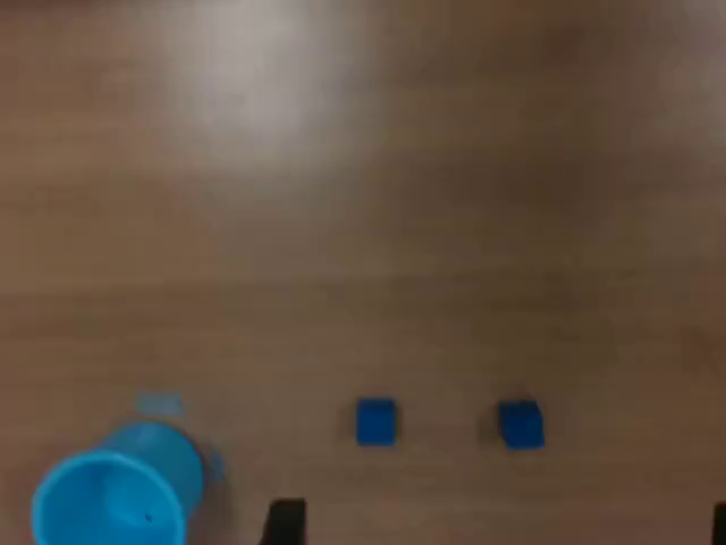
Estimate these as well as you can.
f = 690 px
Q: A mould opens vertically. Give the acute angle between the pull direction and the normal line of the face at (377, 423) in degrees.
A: 8
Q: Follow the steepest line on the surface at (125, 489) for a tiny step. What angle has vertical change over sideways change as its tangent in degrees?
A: 6
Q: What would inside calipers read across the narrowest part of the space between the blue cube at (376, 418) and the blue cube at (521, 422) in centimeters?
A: 7
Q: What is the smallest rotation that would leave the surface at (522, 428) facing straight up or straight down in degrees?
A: 9
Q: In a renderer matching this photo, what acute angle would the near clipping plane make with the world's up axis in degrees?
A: 79
